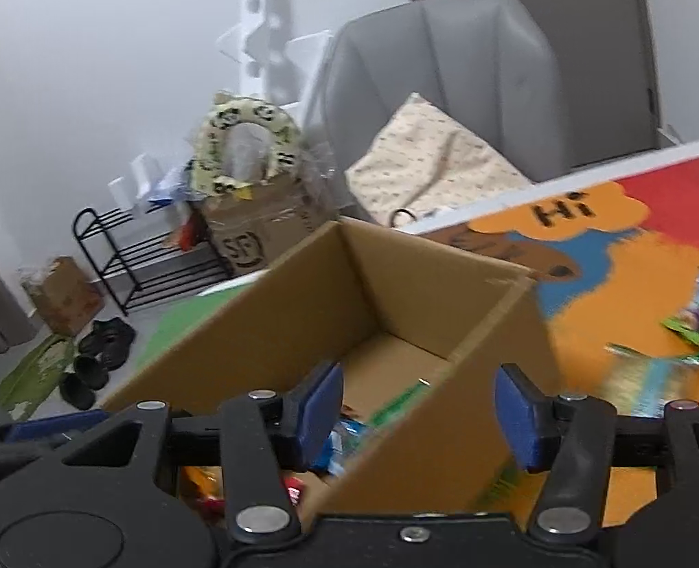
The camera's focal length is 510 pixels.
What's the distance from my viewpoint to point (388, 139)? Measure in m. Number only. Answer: 0.971
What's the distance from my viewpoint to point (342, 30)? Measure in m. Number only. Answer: 0.988
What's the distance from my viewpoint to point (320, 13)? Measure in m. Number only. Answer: 1.667
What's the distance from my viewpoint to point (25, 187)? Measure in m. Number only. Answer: 2.138
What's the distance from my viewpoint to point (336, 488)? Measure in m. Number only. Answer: 0.178
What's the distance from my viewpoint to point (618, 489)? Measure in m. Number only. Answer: 0.223
